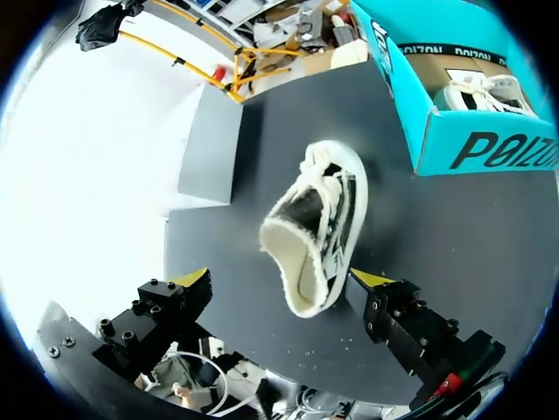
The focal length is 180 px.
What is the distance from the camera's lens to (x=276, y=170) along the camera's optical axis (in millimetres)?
362

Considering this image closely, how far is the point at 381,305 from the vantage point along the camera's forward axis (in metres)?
0.07

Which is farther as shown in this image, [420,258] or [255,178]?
[255,178]

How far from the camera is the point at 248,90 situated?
1790 millimetres

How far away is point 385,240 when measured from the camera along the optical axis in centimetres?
22.8

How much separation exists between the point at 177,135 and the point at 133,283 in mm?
1329

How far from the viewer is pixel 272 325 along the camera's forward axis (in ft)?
1.03

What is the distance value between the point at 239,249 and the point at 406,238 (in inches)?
12.71

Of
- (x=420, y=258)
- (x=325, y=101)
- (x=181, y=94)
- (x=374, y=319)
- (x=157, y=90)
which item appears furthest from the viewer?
(x=181, y=94)

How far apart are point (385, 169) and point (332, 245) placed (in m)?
0.14

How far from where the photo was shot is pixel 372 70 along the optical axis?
0.851 feet

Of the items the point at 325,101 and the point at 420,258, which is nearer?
the point at 420,258

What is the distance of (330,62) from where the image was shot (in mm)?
1083

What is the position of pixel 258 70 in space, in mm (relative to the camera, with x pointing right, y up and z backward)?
(-254, 1556, -1656)

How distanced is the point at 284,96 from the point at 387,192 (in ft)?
1.04

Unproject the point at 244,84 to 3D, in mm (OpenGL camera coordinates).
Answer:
(-433, 1504, -1856)

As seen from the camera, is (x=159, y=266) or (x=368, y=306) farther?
(x=159, y=266)

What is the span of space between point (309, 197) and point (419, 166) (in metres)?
0.15

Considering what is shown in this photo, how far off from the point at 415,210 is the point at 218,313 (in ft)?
1.61

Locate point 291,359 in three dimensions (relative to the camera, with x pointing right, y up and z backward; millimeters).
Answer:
(21, -298, -275)

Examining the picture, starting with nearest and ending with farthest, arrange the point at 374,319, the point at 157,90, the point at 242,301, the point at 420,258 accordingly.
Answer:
1. the point at 374,319
2. the point at 420,258
3. the point at 242,301
4. the point at 157,90

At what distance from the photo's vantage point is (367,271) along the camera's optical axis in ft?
0.77

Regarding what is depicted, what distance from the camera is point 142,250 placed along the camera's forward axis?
1175 millimetres
